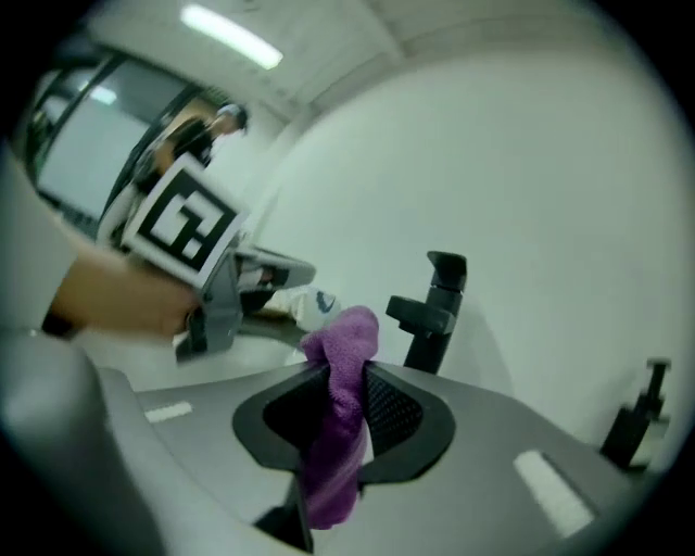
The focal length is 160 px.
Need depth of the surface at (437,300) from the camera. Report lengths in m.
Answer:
The depth is 0.185 m.
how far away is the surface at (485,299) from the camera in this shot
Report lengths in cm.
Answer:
Somewhere near 19.8 cm.
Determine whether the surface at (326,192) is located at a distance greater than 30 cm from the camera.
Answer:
yes
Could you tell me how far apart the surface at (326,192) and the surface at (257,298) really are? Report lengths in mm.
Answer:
Just about 532 mm.
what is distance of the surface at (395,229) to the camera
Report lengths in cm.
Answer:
About 33.9 cm.
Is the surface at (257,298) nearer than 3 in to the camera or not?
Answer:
no
